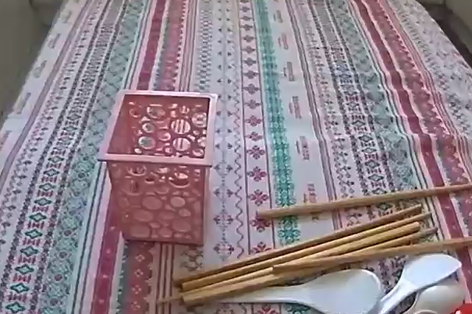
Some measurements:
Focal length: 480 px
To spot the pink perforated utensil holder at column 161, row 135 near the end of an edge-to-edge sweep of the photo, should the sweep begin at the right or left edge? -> right
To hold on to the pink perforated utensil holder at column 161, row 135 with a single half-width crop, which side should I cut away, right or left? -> right
